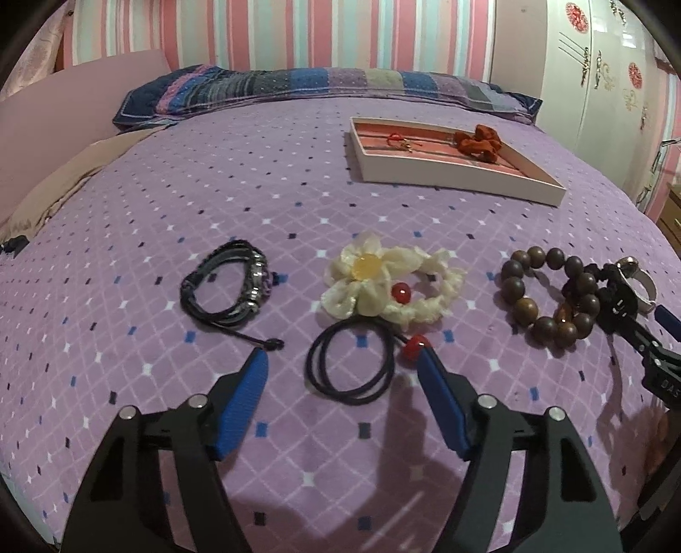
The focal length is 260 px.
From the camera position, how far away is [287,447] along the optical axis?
0.356 ft

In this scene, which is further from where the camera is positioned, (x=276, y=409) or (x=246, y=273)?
(x=246, y=273)

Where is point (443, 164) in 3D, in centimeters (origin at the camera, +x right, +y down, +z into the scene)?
(12.2, -13.7, 27.4)

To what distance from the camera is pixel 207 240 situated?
21.3cm

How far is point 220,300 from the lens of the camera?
16.4cm

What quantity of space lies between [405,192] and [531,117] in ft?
4.648

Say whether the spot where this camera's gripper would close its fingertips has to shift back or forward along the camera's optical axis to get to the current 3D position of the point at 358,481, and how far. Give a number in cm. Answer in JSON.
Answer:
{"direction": "back", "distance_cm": 3.3}

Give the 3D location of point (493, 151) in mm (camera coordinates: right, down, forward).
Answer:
(290, -244, 396)

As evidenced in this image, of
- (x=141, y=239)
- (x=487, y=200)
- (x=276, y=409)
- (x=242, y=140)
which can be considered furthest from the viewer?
(x=242, y=140)

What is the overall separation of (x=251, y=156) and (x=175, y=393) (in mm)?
375

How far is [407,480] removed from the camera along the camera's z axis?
0.095 metres

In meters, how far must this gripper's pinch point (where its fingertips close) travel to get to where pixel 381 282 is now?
0.043

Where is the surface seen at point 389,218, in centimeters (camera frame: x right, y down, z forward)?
(4.5, -5.7, 23.9)

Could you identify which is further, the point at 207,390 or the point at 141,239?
the point at 141,239

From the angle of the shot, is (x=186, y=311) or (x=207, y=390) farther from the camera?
(x=186, y=311)

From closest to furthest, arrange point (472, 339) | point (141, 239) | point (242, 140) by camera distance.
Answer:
point (472, 339)
point (141, 239)
point (242, 140)

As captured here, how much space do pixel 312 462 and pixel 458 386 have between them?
78 mm

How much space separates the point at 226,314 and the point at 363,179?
23.1cm

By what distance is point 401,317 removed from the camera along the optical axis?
0.146 m

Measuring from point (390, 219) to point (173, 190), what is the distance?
0.986 ft

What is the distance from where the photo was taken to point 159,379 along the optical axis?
0.400 feet

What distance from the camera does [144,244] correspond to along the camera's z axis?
0.692ft

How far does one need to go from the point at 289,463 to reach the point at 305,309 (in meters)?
0.093

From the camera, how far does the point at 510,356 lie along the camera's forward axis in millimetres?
136

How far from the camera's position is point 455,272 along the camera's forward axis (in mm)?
156

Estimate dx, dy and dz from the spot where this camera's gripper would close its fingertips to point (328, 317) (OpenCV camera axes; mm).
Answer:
(-8, -12, 29)

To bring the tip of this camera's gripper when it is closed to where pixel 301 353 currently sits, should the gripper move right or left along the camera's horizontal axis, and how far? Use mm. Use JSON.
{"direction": "left", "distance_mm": 22}
